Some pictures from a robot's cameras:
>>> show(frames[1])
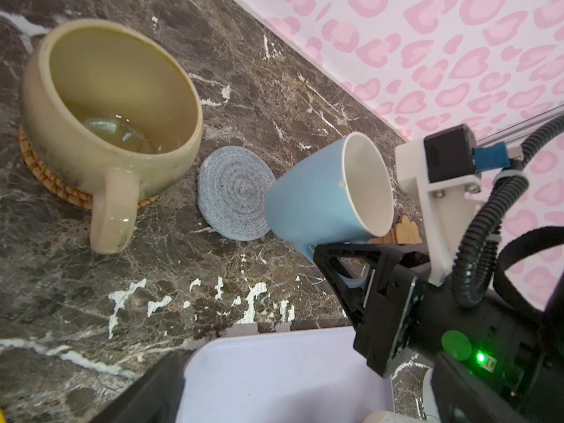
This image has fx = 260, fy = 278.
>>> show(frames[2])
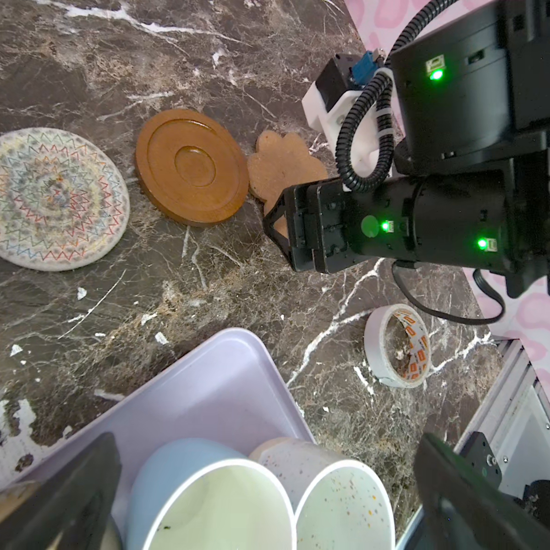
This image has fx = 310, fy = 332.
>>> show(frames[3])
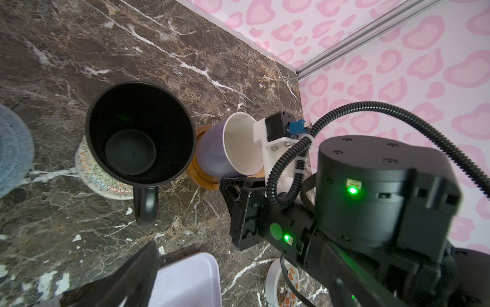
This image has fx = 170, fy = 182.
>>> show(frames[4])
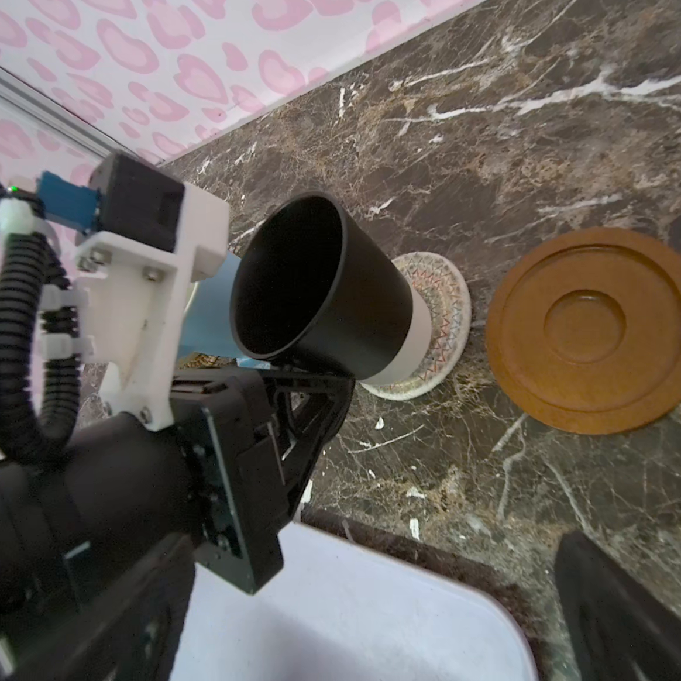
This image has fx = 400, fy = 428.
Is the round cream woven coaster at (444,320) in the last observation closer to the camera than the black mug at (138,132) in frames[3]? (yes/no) no
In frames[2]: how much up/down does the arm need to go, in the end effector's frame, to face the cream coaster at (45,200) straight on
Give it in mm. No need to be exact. 31 millimeters up
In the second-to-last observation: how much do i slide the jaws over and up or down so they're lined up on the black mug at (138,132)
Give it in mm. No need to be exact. 134 millimeters left and 6 millimeters up
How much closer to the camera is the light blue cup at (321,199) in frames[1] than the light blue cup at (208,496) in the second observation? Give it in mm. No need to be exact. 45 millimeters
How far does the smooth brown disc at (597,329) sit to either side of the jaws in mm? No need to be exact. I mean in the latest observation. 126 millimeters right
